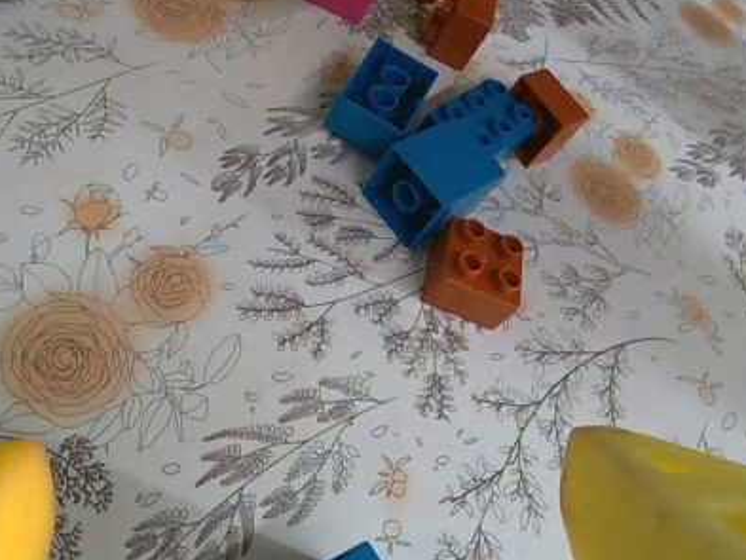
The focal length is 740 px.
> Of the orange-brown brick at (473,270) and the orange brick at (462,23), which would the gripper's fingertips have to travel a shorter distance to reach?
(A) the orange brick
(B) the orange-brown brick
B
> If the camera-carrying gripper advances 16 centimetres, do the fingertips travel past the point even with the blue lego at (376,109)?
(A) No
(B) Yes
A
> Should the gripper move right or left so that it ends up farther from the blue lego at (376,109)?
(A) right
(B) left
B
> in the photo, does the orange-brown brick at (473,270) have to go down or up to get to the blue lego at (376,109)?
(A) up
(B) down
A
